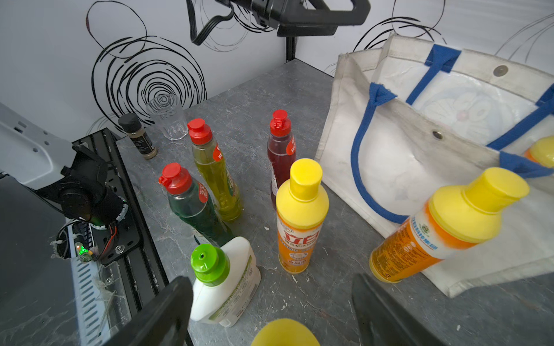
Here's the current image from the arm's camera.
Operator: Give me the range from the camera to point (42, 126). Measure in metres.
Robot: I'd say 0.487 metres.
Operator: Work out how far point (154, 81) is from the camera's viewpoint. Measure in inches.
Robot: Estimated at 23.4 inches.
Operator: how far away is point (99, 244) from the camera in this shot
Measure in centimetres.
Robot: The depth is 36.0 centimetres.
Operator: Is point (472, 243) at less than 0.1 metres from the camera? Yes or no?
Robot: no
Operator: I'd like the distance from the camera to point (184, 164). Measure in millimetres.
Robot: That's 494 millimetres.
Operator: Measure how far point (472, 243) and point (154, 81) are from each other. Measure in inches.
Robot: The distance is about 30.1 inches.
